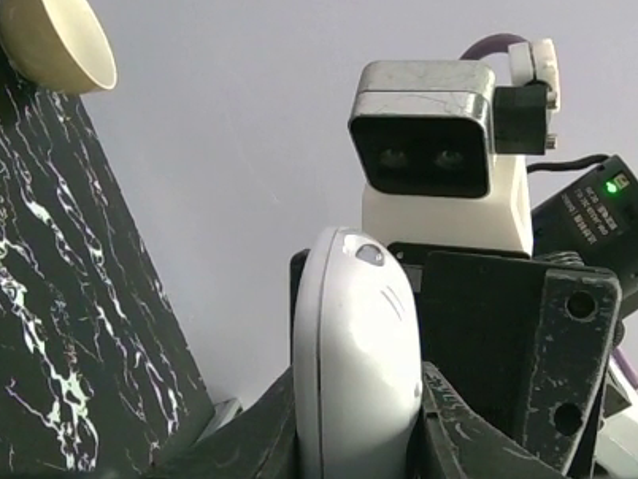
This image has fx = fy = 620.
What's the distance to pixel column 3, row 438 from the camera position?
387 millimeters

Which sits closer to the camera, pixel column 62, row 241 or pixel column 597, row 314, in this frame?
Pixel column 597, row 314

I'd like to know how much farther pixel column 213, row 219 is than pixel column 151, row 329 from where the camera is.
122 millimeters

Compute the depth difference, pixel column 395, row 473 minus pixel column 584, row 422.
-69 millimeters

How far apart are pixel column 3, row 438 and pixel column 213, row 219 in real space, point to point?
415 millimeters

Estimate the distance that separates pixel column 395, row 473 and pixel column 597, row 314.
101 millimeters

